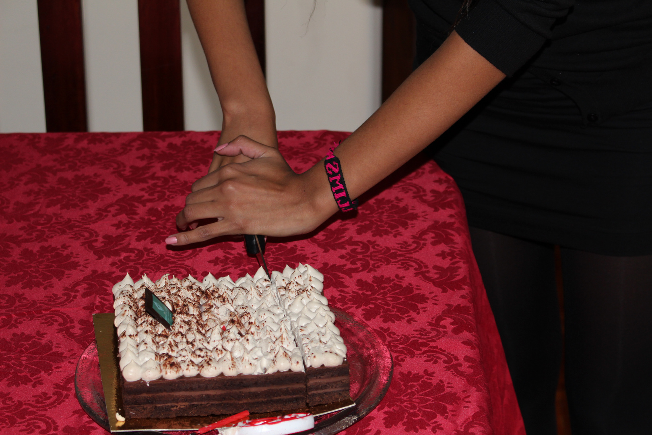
Looking at the cake at (230, 345) and the black bracelet at (338, 182), the one further back is the black bracelet.
With the point at (226, 326) set to zero depth, the point at (591, 30) sits at 230 mm.
From where the picture was taken, the point at (502, 283) is about 1341 mm away.
The distance from the cake at (230, 345) to the black bracelet at (338, 182) is 272 mm.
Straight-line distance, the point at (591, 30) to the knife at (257, 249): 471 mm.
In camera coordinates, the knife at (257, 249) has a depth of 1082 mm.
Judging by eye, the point at (618, 265) is 1208 mm from the camera.
